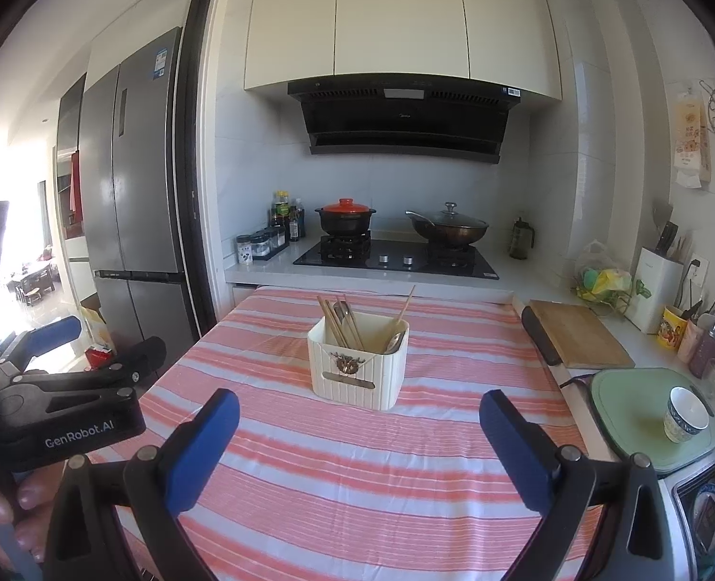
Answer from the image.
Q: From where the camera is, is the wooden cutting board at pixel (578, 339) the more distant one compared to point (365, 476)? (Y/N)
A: Y
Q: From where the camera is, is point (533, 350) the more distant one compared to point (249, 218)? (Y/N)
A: N
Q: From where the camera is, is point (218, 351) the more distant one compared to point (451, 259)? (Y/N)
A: N
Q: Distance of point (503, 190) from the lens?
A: 49.3 inches
